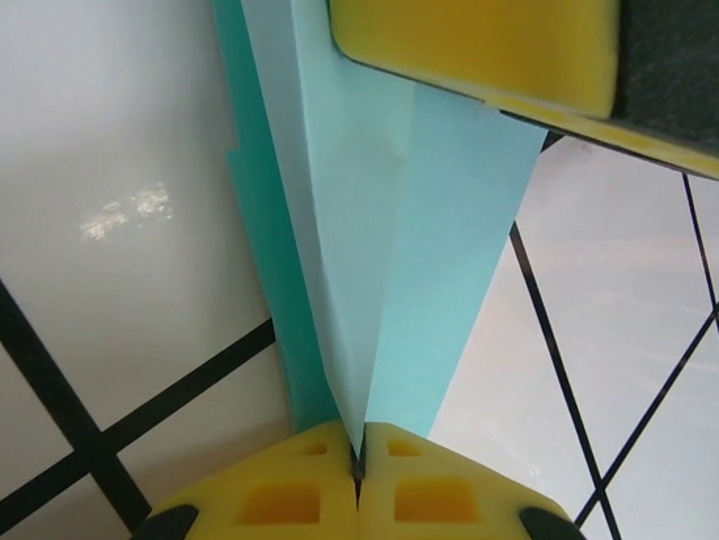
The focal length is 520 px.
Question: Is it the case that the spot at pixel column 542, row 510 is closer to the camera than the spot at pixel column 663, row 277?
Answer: yep

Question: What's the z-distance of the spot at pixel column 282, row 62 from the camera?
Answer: 2.9 in

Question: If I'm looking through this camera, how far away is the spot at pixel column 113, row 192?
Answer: 2.9 in

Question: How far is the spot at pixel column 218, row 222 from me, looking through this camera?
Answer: 3.3 in

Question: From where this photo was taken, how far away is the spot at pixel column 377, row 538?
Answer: 2.3 in

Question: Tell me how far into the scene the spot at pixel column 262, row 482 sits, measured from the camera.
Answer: 2.8 in

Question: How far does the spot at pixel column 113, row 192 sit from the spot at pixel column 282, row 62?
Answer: 1.2 in

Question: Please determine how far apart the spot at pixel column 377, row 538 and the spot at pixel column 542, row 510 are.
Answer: 0.8 in

